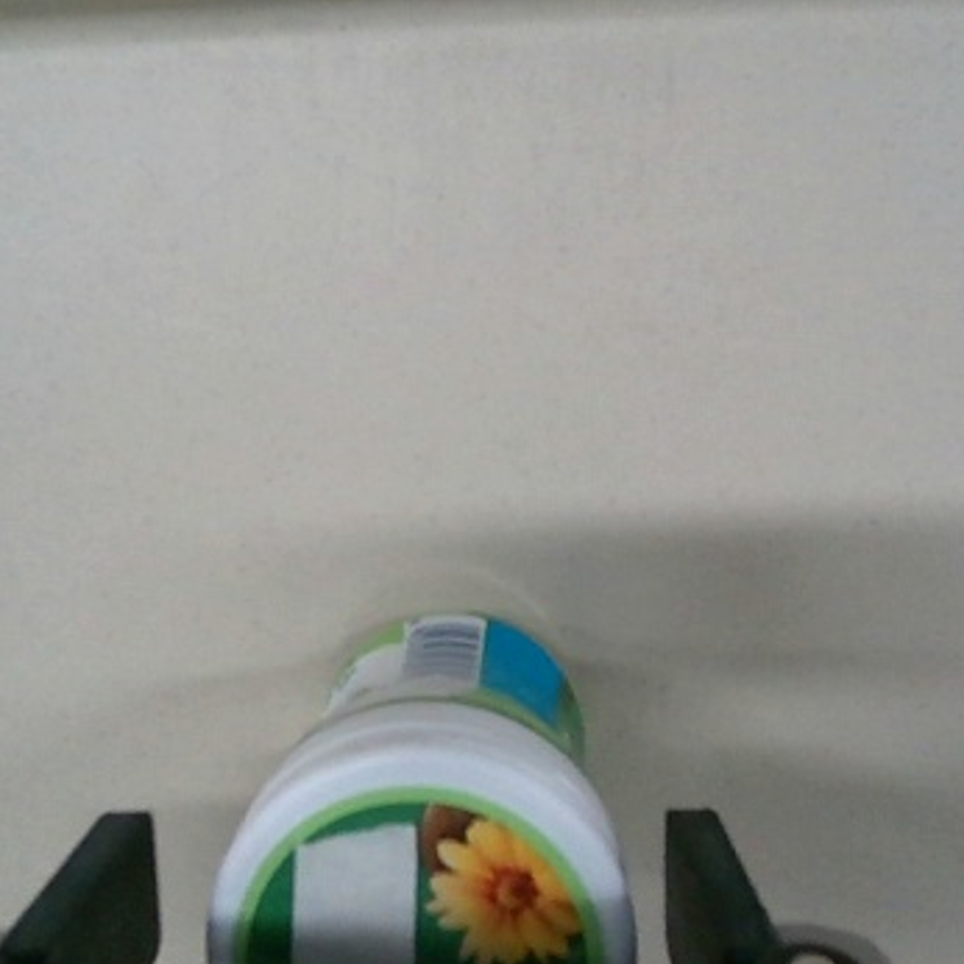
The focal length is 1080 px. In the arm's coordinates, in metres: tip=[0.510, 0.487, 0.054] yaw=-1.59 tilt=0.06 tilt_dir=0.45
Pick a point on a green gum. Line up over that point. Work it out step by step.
Green gum: at (419, 926)
Where the gripper would land: (413, 835)
Error right in the picture ≈ 0.003 m
Error up in the picture ≈ -0.003 m
Picture right, in the arm's axes = (cos(yaw), sin(yaw)) = (cos(-1.59), sin(-1.59)) = (-0.019, -1.000)
Picture up, in the arm's axes = (-sin(yaw), cos(yaw)) = (1.000, -0.019)
Move = error right × picture right + error up × picture up = 0.003 × (-0.019, -1.000) + (-0.003) × (1.000, -0.019) = (-0.003, -0.003) m
Target = tip + move = (0.510, 0.487) + (-0.003, -0.003) = (0.507, 0.484) m
Length of the move = √((-0.003)² + (-0.003)²) = 0.004 m
Lined up before the move (within 0.02 m)? 0.004 < 0.02, so yes
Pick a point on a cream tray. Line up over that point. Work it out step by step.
Cream tray: at (413, 299)
Where the gripper would land: (413, 835)
Error right in the picture ≈ -0.004 m
Error up in the picture ≈ 0.081 m
Picture right, in the arm's axes = (cos(yaw), sin(yaw)) = (cos(-1.59), sin(-1.59)) = (-0.019, -1.000)
Picture up, in the arm's axes = (-sin(yaw), cos(yaw)) = (1.000, -0.019)
Move = error right × picture right + error up × picture up = -0.004 × (-0.019, -1.000) + 0.081 × (1.000, -0.019) = (0.081, 0.002) m
Target = tip + move = (0.510, 0.487) + (0.081, 0.002) = (0.591, 0.489) m
Length of the move = √(0.081² + 0.002²) = 0.081 m
Lined up before the move (within 0.02 m)? 0.081 ≥ 0.02, so no
